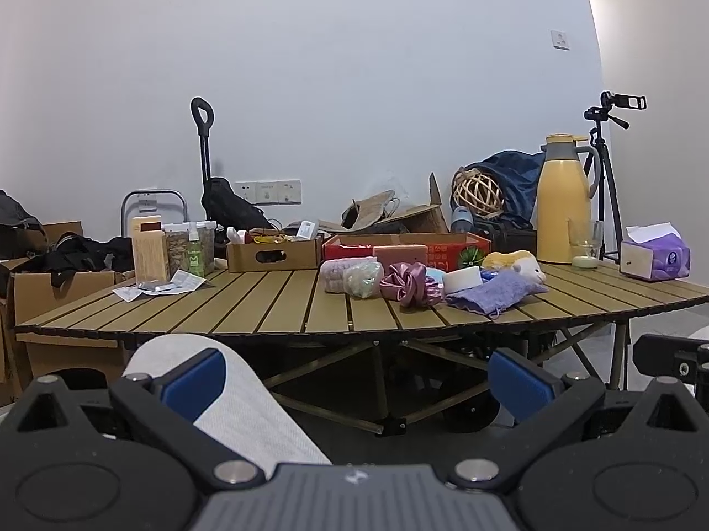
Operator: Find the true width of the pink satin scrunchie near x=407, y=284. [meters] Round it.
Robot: 0.06 m
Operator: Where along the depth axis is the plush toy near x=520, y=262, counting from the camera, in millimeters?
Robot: 658 mm
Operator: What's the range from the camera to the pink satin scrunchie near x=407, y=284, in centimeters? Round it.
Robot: 55 cm
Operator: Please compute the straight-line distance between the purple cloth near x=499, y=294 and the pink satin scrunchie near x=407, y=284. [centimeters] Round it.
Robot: 13 cm
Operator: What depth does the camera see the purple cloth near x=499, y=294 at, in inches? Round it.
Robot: 21 in
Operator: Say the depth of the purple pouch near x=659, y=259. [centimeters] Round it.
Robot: 61 cm
